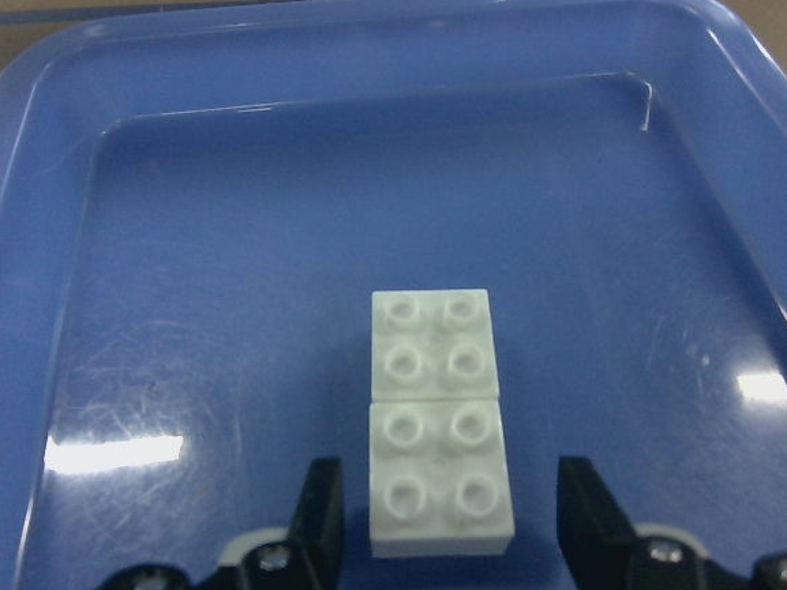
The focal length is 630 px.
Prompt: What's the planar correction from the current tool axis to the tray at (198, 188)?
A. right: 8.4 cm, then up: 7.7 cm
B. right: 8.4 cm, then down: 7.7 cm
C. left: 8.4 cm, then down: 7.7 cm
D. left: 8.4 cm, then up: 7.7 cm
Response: D

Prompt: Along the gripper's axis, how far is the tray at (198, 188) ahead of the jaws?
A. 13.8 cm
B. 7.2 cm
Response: B

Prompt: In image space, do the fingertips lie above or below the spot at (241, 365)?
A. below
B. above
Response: A

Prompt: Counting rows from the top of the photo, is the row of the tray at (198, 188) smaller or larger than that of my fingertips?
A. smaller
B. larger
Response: A

